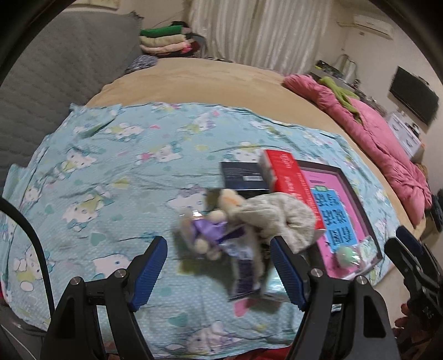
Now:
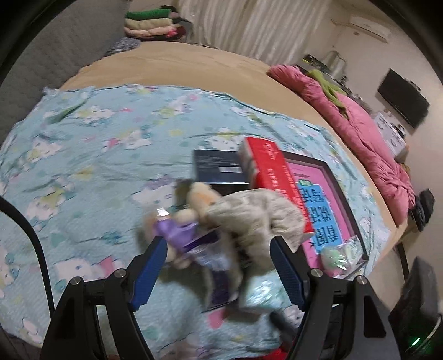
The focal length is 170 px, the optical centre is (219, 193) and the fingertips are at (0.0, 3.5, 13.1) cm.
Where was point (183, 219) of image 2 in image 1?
[215, 218]
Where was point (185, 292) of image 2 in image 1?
[214, 282]
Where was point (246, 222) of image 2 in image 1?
[266, 217]
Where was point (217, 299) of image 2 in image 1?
[242, 288]
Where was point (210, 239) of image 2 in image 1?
[237, 234]
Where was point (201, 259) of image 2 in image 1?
[231, 251]
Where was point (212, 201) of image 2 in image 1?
[238, 203]
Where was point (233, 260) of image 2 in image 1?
[257, 251]
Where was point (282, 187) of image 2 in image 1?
[297, 192]
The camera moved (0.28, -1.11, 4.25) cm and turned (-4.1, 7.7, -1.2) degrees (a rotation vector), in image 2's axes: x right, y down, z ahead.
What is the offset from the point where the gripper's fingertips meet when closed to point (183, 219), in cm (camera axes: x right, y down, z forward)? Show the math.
Same point in image 1: (215, 218)
Lens distortion: too large to triangulate
Estimated depth ~ 17.2 cm
Right of the camera = (x - centre x) * depth / focal length = (183 - 219) * 17.2 / 170 = -3.6 cm
Down from the camera = (y - centre y) * depth / focal length = (219 - 193) * 17.2 / 170 = 2.6 cm
From the fingertips = (right, down, depth) - fingertips = (-3.6, 2.6, 17.2) - (0.0, 3.5, 13.1) = (-3.6, -0.9, 4.1) cm
Is that point where the fingertips would close? no
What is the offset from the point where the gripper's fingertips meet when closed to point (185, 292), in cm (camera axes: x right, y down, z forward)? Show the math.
Same point in image 1: (214, 282)
Lens distortion: too large to triangulate
Estimated depth ~ 18.8 cm
Right of the camera ~ -4.4 cm
Down from the camera ~ 12.6 cm
From the fingertips = (right, down, depth) - fingertips = (-4.4, 12.6, 18.8) - (0.0, 3.5, 13.1) = (-4.4, 9.1, 5.7) cm
Is that point where the fingertips would close? no
